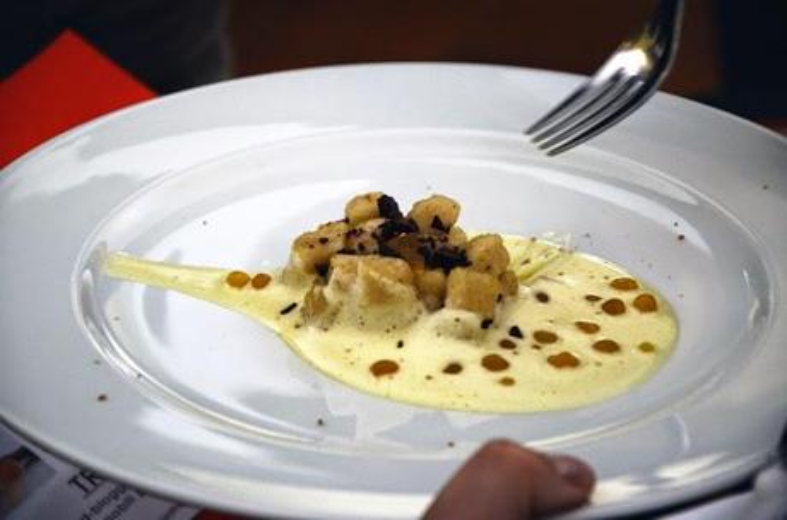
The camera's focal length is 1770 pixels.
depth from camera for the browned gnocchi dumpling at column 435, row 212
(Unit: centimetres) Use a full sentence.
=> The photo places the browned gnocchi dumpling at column 435, row 212 at a depth of 57.6 centimetres.
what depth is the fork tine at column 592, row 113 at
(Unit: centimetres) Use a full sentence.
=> The photo places the fork tine at column 592, row 113 at a depth of 60.3 centimetres.
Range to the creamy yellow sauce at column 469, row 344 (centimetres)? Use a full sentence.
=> From the viewpoint of this photo, the creamy yellow sauce at column 469, row 344 is 54.4 centimetres away.
